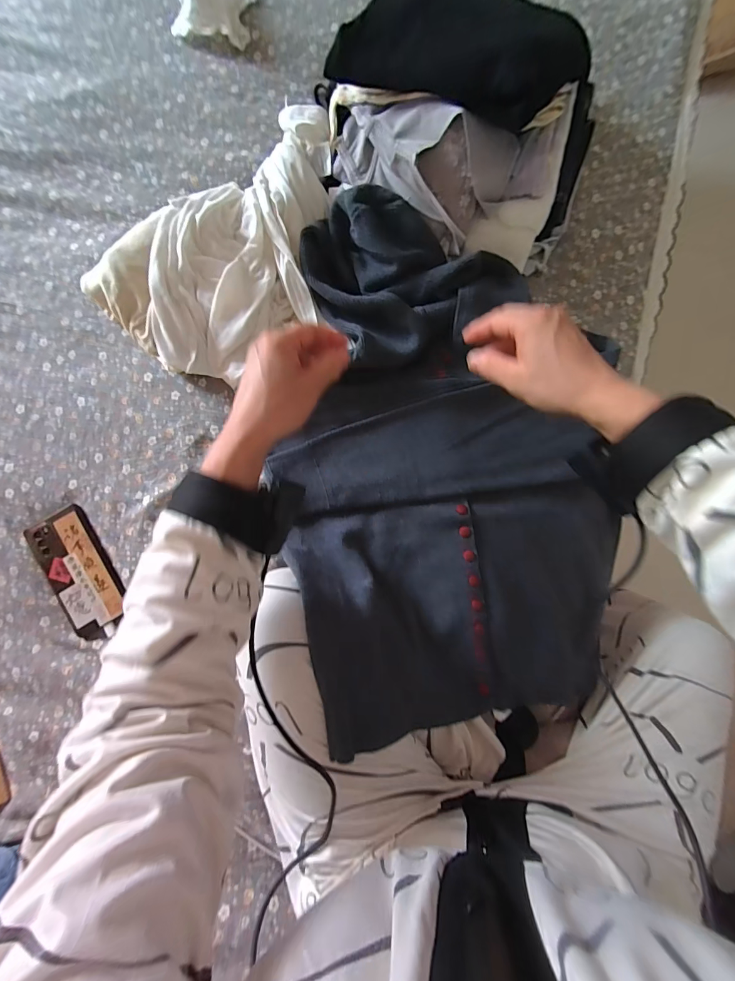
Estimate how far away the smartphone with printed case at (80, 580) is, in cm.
49.1
